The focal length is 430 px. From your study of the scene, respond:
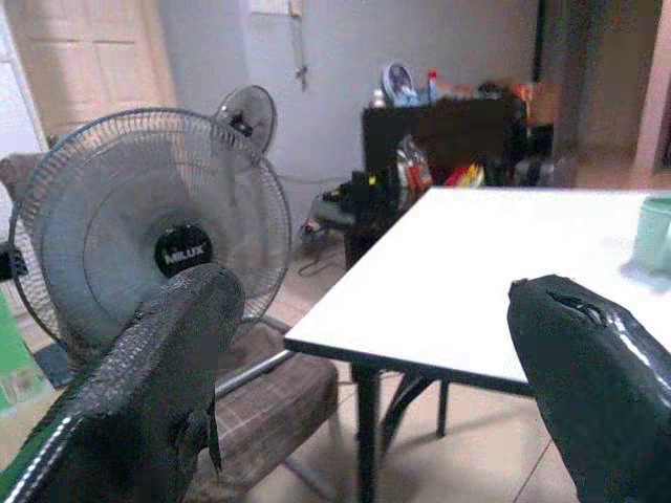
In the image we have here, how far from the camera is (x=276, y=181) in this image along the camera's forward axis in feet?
2.59

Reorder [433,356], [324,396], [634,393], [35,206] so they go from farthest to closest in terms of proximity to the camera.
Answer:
[324,396] > [35,206] > [433,356] > [634,393]

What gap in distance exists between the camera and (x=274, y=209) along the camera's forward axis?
795mm

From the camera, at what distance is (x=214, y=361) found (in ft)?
0.27

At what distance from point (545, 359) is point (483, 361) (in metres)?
0.32

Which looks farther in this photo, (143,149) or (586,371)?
(143,149)

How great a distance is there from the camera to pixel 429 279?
552mm

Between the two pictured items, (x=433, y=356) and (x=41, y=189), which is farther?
(x=41, y=189)

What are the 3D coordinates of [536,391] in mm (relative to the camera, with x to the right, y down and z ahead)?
(42, 29, 88)

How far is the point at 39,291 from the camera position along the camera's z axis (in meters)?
0.61

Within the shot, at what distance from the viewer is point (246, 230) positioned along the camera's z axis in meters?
0.76

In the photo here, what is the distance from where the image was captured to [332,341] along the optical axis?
441 mm

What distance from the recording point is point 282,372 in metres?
0.82

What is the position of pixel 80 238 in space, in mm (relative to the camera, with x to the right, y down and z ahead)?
(-369, -21, 608)

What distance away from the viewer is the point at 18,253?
1.917 ft

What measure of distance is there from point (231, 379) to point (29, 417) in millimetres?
456

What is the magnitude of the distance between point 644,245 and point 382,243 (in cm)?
34.5

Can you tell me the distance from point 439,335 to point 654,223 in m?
0.30

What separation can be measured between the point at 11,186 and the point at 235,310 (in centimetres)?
87.2

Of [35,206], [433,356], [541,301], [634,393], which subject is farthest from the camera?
[35,206]

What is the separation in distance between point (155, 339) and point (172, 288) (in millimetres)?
18

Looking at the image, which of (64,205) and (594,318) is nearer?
(594,318)

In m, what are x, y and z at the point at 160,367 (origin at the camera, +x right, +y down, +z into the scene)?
(-0.026, 0.017, 0.063)
